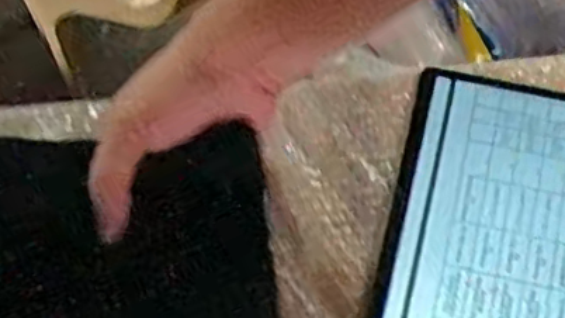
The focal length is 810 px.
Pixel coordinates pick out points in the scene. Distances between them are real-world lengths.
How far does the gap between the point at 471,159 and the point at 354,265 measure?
13.0 cm

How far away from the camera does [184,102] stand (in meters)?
0.398

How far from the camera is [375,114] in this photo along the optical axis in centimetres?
69.0

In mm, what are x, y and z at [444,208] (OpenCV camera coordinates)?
(130, 40, 646)

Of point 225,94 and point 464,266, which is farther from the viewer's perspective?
point 464,266

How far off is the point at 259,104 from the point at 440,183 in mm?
286

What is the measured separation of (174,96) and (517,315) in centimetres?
34.5

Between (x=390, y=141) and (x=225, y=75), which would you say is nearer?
(x=225, y=75)

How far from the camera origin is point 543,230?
63.0 cm

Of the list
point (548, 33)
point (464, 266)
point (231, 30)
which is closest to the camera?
point (231, 30)

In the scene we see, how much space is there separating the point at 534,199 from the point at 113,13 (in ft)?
2.163

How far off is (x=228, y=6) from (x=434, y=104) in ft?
1.073

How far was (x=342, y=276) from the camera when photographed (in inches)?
24.91

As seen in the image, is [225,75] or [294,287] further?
[294,287]

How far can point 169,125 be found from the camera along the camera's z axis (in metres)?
0.398

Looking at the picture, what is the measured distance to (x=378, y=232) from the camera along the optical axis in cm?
64.9

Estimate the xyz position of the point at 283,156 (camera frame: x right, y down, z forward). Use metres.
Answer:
(0.001, -0.002, 0.663)

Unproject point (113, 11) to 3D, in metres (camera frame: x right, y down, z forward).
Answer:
(-0.225, -0.195, 1.088)

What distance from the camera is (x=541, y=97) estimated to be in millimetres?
675

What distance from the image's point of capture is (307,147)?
669 mm

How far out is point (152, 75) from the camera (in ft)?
1.286

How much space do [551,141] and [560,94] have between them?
48mm

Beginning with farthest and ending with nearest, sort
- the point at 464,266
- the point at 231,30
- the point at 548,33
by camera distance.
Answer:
1. the point at 548,33
2. the point at 464,266
3. the point at 231,30
